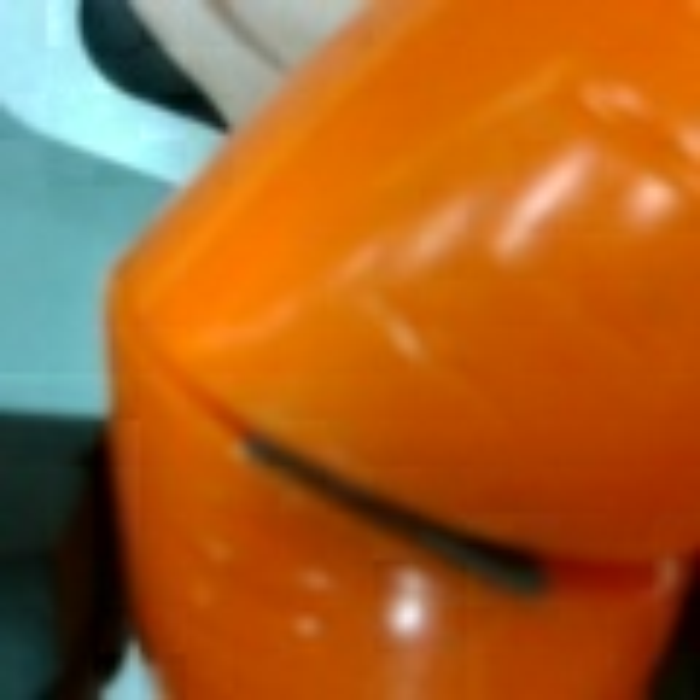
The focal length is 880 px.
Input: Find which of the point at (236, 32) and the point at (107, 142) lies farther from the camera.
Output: the point at (107, 142)
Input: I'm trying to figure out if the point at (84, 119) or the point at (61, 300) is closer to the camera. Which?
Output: the point at (84, 119)
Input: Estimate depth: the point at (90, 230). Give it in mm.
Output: 230 mm
